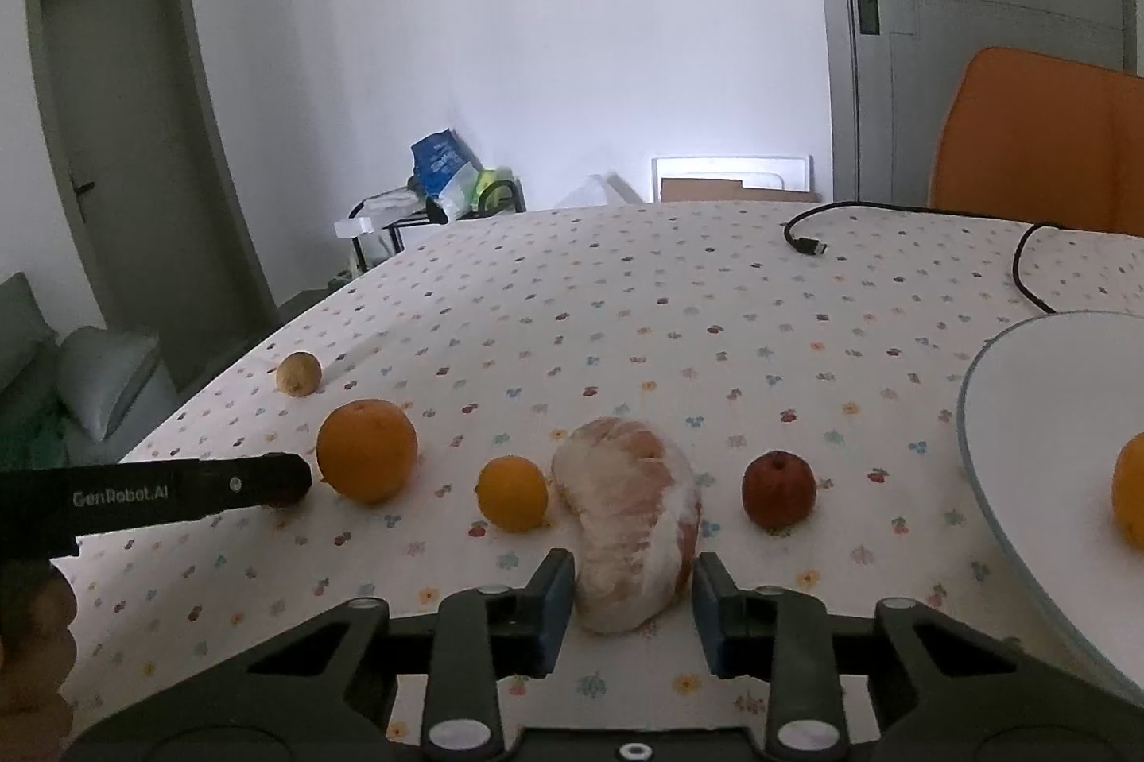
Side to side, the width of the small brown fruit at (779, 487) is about 2.4 cm.
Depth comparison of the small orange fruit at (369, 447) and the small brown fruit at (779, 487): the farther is the small orange fruit.
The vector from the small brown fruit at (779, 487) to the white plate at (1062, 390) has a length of 12.4 cm.
